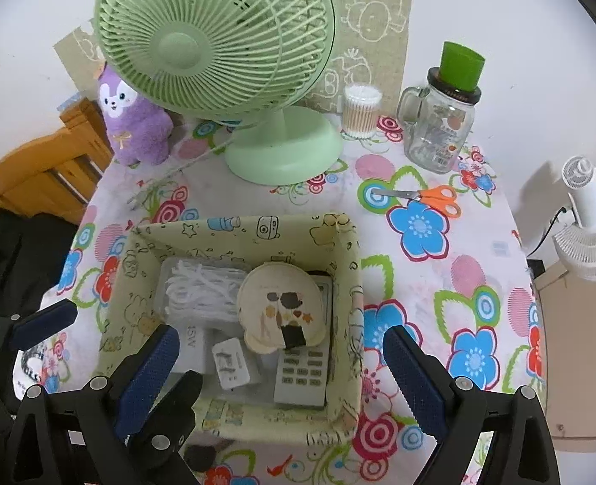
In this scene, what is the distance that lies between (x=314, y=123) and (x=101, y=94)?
1.172 ft

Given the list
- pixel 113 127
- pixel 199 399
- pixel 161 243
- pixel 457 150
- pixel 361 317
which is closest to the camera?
pixel 361 317

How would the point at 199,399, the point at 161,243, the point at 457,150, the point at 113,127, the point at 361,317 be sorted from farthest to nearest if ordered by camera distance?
1. the point at 113,127
2. the point at 457,150
3. the point at 161,243
4. the point at 199,399
5. the point at 361,317

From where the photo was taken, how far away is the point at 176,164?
0.381 metres

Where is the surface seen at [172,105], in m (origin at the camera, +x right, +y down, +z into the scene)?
(-0.118, -0.134, 0.205)

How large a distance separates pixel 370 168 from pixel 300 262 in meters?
0.193

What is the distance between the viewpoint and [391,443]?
186 millimetres

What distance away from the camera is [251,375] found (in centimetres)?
18.5

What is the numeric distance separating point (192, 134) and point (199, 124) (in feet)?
0.105

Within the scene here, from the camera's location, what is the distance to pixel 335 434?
0.123 m

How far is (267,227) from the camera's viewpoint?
0.195 metres

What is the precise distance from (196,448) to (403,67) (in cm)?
58.2

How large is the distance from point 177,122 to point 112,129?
142 mm

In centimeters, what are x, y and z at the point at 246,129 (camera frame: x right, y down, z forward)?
(-7.5, -17.4, 36.7)

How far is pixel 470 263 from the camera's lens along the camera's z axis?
26.9 centimetres

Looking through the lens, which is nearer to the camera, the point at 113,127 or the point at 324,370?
the point at 324,370

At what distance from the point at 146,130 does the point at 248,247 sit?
0.290m

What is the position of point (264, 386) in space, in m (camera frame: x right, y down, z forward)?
(-0.030, 0.134, 0.216)

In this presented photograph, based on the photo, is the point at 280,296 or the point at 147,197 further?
the point at 147,197

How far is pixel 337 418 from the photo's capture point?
0.448ft

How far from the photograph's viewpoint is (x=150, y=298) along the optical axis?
0.716 ft

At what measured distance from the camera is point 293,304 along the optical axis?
0.699 ft

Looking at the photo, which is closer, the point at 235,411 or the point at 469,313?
the point at 235,411
